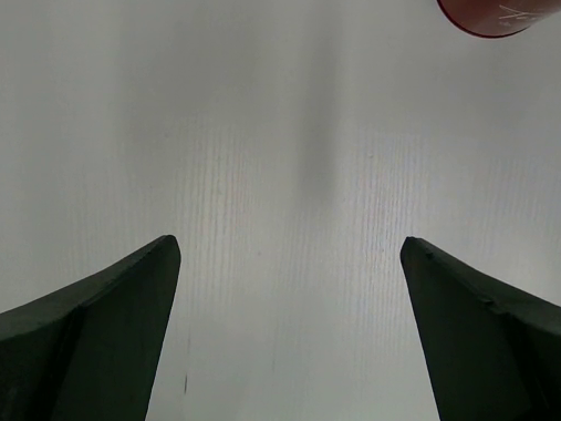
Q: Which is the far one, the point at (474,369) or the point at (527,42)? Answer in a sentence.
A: Of the point at (474,369) and the point at (527,42), the more remote from the camera is the point at (527,42).
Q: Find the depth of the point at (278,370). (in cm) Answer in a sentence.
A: Seen from the camera, the point at (278,370) lies at a depth of 34.0cm.
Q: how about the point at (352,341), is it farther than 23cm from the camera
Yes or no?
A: Yes.
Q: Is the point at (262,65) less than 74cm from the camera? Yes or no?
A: Yes.
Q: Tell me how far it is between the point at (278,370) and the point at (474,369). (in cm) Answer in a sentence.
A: The distance from the point at (278,370) to the point at (474,369) is 26.4cm.
